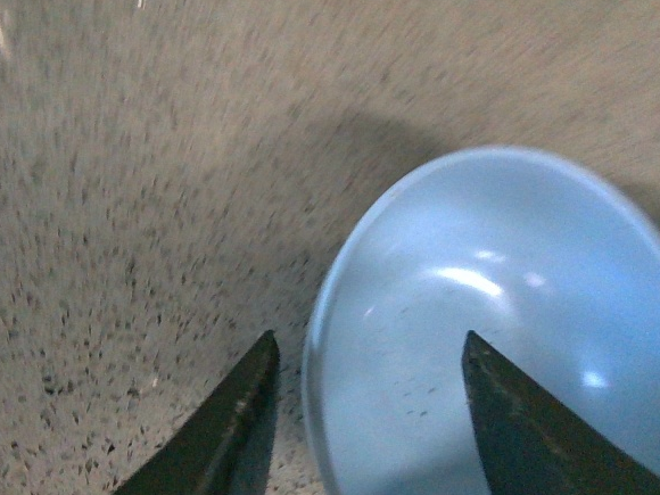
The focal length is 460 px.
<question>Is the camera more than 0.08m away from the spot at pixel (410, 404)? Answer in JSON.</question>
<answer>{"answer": true}</answer>
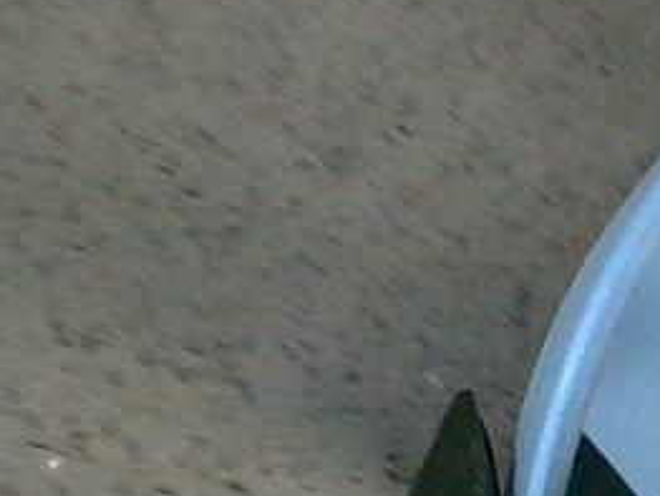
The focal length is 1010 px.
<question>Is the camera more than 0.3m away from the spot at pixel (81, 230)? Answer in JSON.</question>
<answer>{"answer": false}</answer>
